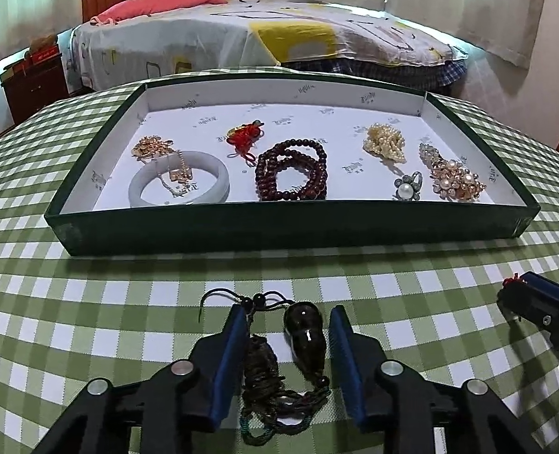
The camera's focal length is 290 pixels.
### which of the point at (x=422, y=274) and the point at (x=449, y=172) does the camera see from farther away
the point at (x=449, y=172)

### Looking at this photo, what's the depth of the point at (x=208, y=350)?
8.5 centimetres

### Estimate the real-world distance between the point at (x=356, y=75) and the point at (x=44, y=276).
74.4 centimetres

### How far off is the point at (x=327, y=250) from whoever took this picture?
15.9 centimetres

### what depth is the point at (x=356, y=75) at
64.6 centimetres

